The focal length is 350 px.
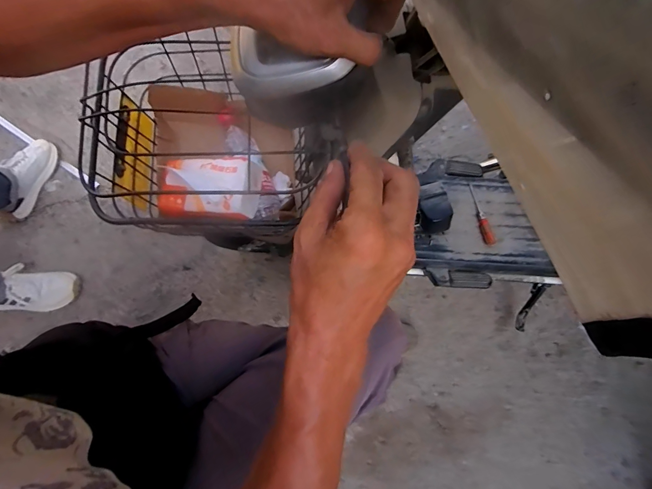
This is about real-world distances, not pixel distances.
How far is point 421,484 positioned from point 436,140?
1.08m

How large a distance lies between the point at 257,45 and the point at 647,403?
1.42 m

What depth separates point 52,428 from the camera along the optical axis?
0.30m

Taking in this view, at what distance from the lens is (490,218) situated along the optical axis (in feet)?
2.75

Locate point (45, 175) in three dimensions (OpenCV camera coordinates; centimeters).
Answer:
(-89.3, -21.8, 112.8)

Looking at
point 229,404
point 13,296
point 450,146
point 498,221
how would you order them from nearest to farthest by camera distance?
point 229,404 → point 498,221 → point 13,296 → point 450,146

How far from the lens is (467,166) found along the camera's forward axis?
89.7 cm

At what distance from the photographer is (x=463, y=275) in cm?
81.4

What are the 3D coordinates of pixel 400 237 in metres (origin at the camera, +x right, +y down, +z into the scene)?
(0.048, -0.004, 0.226)

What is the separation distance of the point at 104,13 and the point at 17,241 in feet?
3.80

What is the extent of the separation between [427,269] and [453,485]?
64.4cm

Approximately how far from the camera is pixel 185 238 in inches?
43.00

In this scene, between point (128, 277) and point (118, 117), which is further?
point (128, 277)

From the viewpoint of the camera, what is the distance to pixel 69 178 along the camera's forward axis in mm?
1177

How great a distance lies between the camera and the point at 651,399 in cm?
106.1

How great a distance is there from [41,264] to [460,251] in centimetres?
121.4

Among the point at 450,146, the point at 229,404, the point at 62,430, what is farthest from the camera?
the point at 450,146

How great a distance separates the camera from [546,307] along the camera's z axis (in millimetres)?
1121

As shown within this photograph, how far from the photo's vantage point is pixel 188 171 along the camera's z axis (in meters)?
0.55

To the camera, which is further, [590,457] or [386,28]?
[590,457]

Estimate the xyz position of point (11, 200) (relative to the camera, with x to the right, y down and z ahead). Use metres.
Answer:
(-0.906, -0.127, 1.020)

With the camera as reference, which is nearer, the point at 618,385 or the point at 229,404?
the point at 229,404

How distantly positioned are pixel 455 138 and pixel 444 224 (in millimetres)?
606
